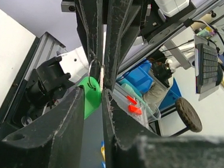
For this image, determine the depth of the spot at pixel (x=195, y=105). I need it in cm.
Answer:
263.8 cm.
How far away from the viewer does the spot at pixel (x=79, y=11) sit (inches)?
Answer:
6.8 in.
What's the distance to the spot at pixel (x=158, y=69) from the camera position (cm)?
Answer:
153.8 cm.
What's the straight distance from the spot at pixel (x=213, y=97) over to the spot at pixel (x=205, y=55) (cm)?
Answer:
204.3 cm.
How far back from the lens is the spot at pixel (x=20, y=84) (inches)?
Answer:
24.1 in.
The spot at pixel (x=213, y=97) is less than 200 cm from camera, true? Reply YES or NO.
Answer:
NO.
